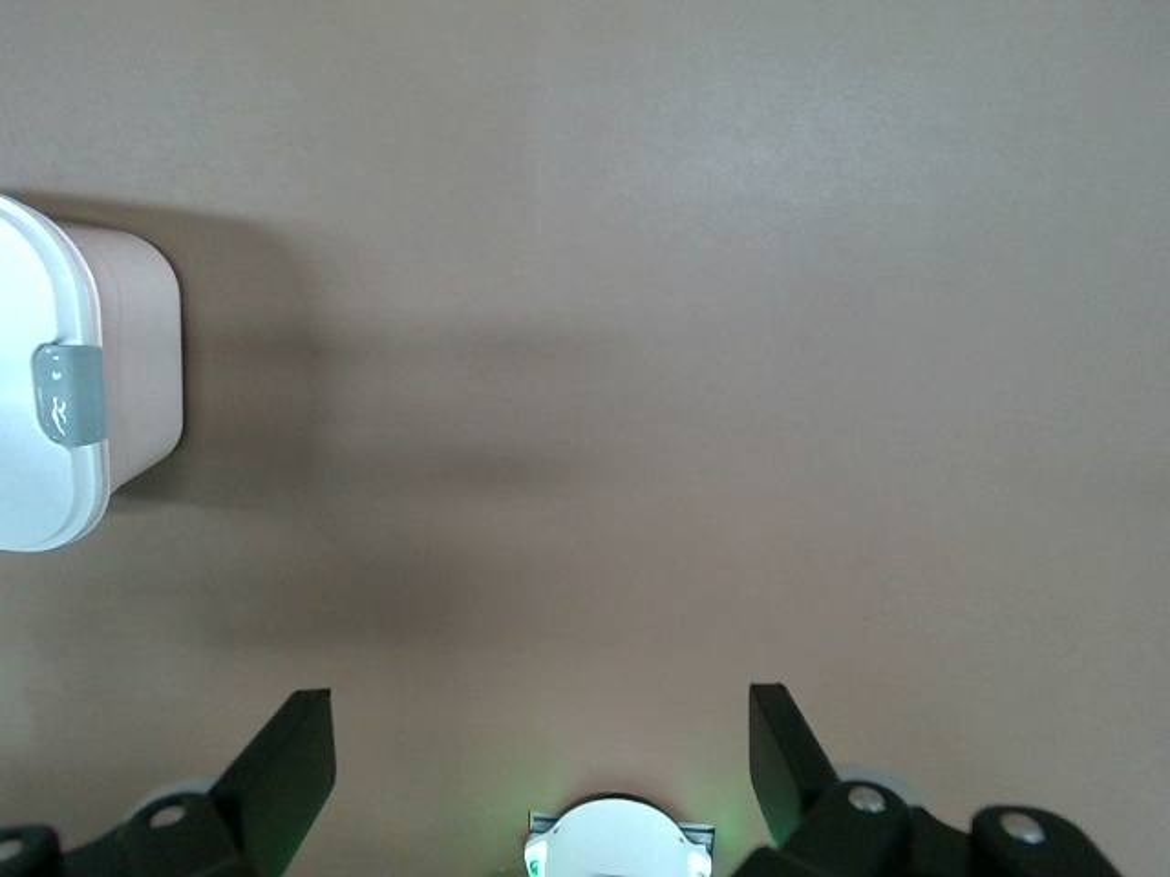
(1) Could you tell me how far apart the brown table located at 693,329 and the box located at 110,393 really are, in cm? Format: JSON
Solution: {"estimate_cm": 42.2}
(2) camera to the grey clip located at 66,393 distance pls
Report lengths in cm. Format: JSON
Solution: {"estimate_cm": 43.8}
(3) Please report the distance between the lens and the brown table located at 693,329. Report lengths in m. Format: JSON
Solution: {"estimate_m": 0.566}
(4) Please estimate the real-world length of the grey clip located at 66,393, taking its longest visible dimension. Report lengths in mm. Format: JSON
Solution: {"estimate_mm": 64}
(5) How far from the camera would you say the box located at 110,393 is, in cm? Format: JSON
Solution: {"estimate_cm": 47.6}
